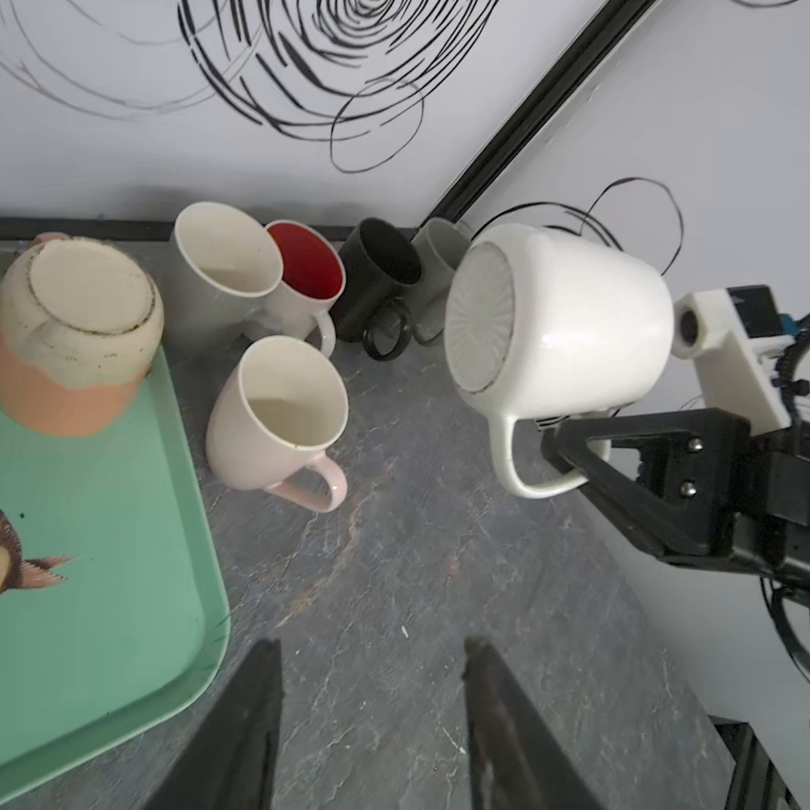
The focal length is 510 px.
[request] Tell me the sideways distance I'd have to cover to line up with the white mug seen at (557, 311). Answer in cm.
[reply] 8.0 cm to the right
[request] Is 40 cm more than the distance from the fingertips to the green tray seen at (79, 660)?
[reply] yep
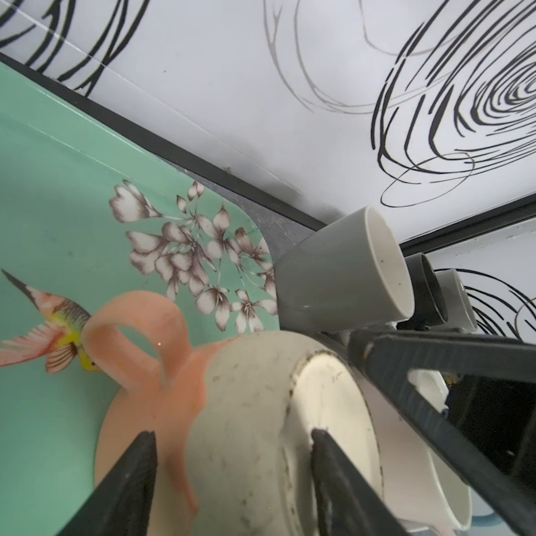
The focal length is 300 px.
[request] Tell me the sideways distance I'd have to cover to line up with the mug seen at (341, 278). Answer in cm.
[reply] 7.4 cm to the right
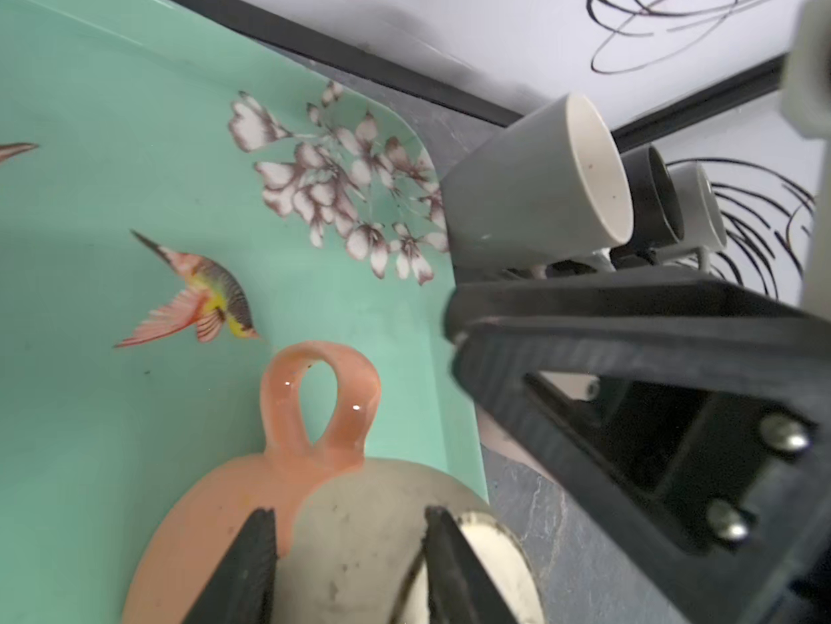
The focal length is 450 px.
[request] Tell me the sideways distance I'd have to cover to line up with the orange mug seen at (171, 574). Answer in cm.
[reply] 5.1 cm to the left
